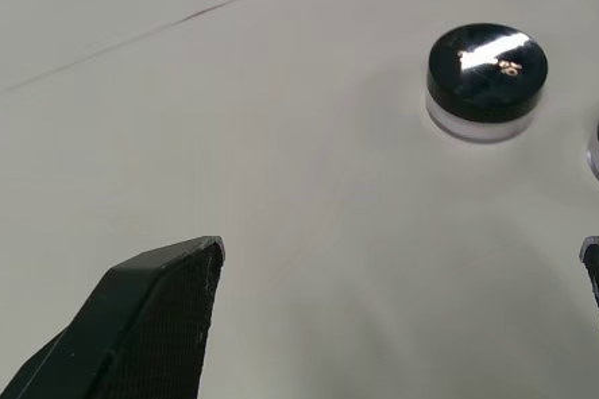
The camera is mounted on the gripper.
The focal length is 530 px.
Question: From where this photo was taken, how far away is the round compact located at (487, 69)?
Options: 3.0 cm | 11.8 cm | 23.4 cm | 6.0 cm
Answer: 23.4 cm

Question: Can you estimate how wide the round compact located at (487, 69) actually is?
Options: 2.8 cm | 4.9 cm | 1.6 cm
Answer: 4.9 cm

